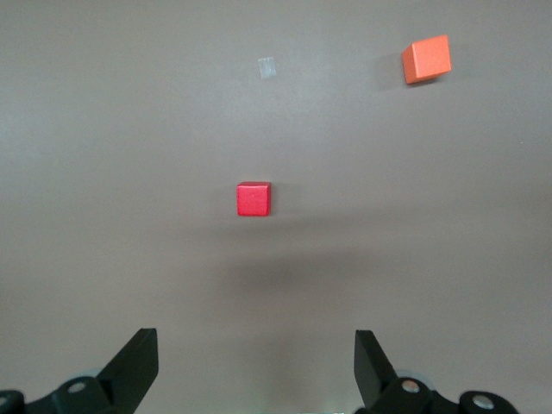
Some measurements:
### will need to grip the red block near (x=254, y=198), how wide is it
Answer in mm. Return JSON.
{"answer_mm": 52}

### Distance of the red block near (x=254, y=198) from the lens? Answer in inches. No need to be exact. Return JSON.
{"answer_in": 20}

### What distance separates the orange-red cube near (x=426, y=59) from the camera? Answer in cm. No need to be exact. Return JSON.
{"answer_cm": 47}

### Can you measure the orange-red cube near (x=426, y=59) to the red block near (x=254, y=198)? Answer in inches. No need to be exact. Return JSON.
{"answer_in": 13}

